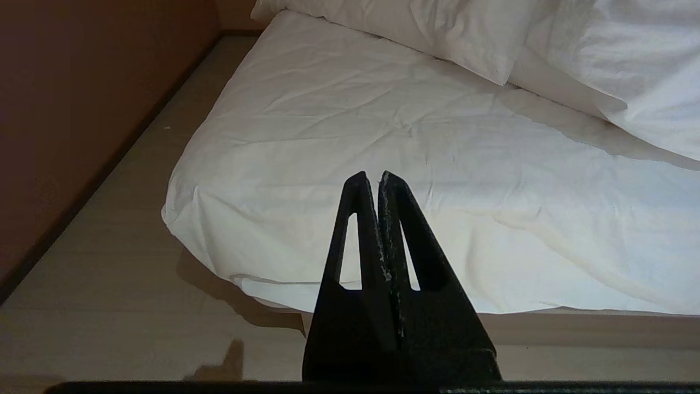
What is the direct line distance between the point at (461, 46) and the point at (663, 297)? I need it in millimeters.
547
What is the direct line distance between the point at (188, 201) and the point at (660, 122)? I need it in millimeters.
659
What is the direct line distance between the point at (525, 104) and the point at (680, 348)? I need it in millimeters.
726
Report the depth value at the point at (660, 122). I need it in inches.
17.9
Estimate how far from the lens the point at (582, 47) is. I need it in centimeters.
47.3
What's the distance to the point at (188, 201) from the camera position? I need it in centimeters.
53.2
